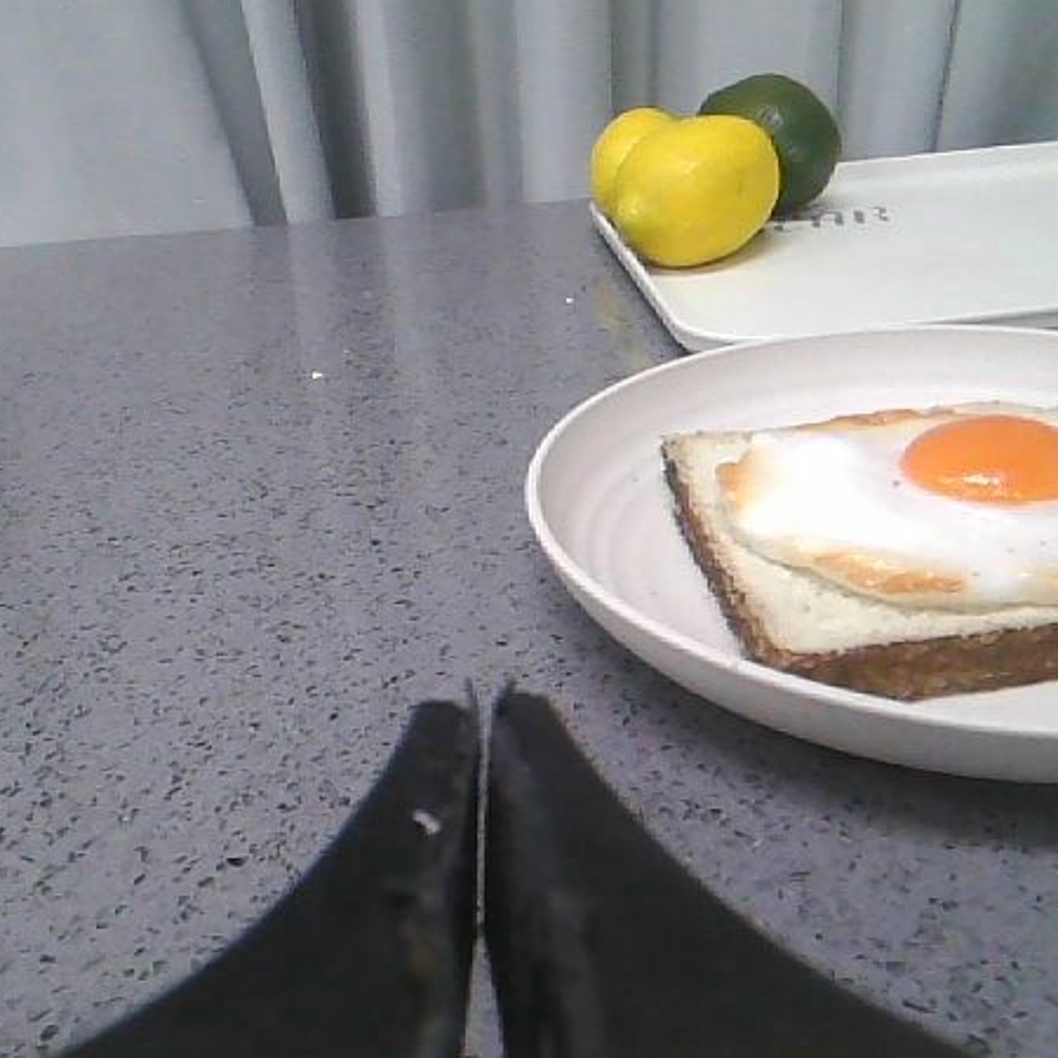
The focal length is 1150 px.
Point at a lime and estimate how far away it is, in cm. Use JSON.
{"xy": [779, 125], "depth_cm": 55.2}
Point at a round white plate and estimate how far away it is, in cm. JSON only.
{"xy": [624, 544], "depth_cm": 29.2}
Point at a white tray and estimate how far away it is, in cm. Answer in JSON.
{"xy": [1040, 229], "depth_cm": 54.0}
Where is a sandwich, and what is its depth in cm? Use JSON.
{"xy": [969, 534], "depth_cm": 24.4}
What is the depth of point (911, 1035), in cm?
6.1
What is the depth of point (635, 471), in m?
0.320
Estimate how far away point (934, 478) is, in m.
0.263
